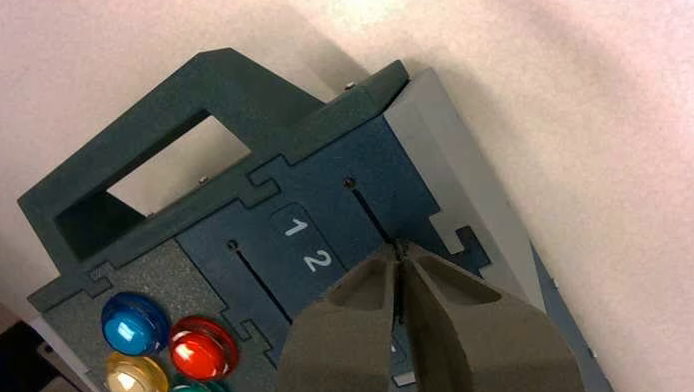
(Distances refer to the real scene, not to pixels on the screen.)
How far do you reckon the spot at pixel x=645, y=163 is from the spot at pixel x=356, y=63?
=> Around 6.0 inches
What depth does the camera see the spot at pixel x=688, y=362 at?
=> Around 9.2 inches
What is the Euclidean distance between the spot at pixel x=688, y=362 and the spot at pixel x=92, y=64?
=> Around 15.2 inches
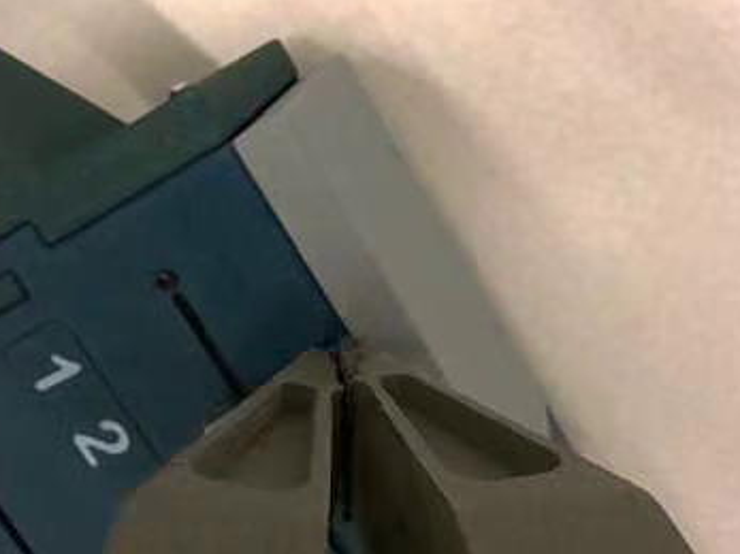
How far do you reckon the spot at pixel x=555, y=359 is from the spot at pixel x=203, y=482?
=> Around 6.8 inches
What depth does the camera see the spot at pixel x=512, y=33 at?
=> Around 8.6 inches
What is the Euclidean distance between the spot at pixel x=538, y=390 and the spot at pixel x=103, y=173?
=> Around 5.3 inches
